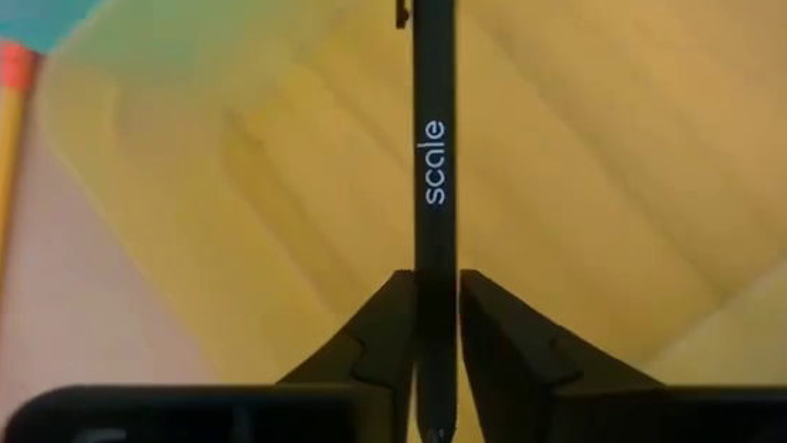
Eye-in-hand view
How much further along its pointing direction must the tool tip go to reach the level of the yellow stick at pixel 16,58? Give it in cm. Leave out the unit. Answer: 10.5
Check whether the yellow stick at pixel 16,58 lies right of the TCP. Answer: no
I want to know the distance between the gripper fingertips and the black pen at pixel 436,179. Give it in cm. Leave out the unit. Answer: 2.5
